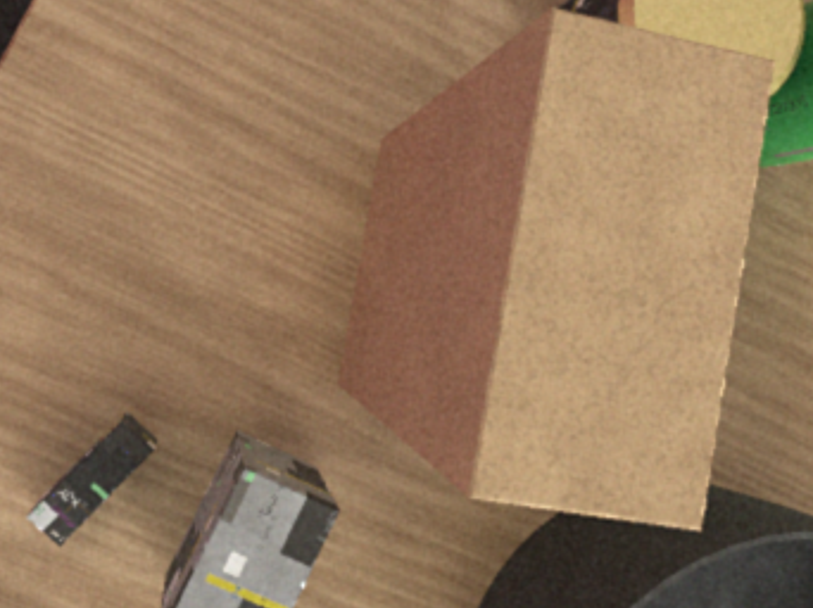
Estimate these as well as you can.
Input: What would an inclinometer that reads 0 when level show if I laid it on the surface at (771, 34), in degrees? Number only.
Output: 0
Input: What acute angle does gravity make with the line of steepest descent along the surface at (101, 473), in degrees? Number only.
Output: 90
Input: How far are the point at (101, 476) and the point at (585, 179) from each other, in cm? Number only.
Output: 26.5
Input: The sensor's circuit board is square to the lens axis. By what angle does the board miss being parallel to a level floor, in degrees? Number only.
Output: 11
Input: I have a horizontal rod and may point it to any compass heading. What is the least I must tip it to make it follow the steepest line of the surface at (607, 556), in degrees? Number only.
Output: 88
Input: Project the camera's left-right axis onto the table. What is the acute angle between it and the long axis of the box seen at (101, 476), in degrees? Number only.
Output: 46
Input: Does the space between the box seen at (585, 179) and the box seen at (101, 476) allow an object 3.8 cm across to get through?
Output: Yep
